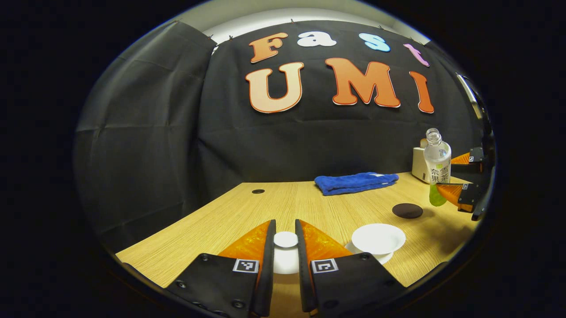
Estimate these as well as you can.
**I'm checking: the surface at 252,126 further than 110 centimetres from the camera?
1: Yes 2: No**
2

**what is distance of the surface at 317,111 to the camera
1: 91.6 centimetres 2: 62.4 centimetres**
2

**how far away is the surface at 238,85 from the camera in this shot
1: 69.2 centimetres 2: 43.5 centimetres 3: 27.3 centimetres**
1

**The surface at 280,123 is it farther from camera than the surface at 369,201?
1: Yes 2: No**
1

